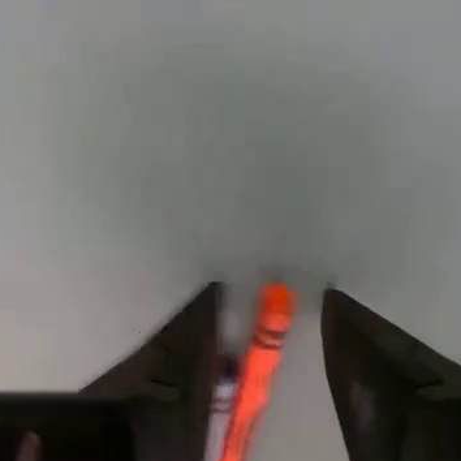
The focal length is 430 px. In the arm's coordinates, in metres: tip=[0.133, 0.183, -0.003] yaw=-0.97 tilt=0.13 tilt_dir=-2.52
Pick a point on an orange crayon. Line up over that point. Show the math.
Orange crayon: at (261, 341)
Where the gripper would land: (269, 308)
Error right in the image ≈ -0.003 m
Error up in the image ≈ -0.009 m
Image right, in the arm's axes = (cos(yaw), sin(yaw)) = (cos(-0.97), sin(-0.97)) = (0.565, -0.825)
Image up, in the arm's axes = (-sin(yaw), cos(yaw)) = (0.825, 0.565)
Move = error right × image right + error up × image up = -0.003 × (0.565, -0.825) + (-0.009) × (0.825, 0.565) = (-0.009, -0.003) m
New position = tip + move = (0.133, 0.183) + (-0.009, -0.003) = (0.124, 0.180) m
Distance to move = √((-0.009)² + (-0.003)²) = 0.009 m
Lined up before moving (within 0.02 m)? 0.009 < 0.02, so yes
